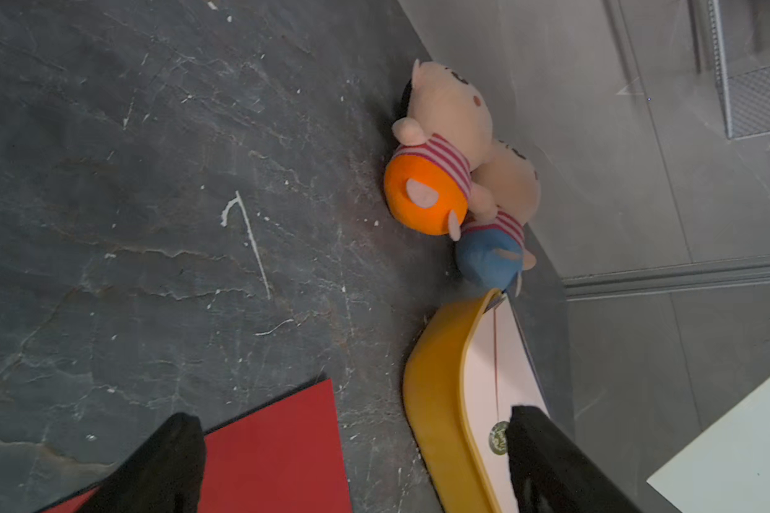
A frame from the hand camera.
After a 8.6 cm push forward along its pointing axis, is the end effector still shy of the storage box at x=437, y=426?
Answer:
yes
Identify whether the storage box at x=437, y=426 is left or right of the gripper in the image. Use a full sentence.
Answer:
The storage box at x=437, y=426 is positioned to the gripper's right.
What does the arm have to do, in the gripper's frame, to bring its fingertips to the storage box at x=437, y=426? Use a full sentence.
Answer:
Using the gripper's own axes, the move from the fingertips to the storage box at x=437, y=426 is 6.7 cm right, 21.0 cm down and 15.8 cm forward.
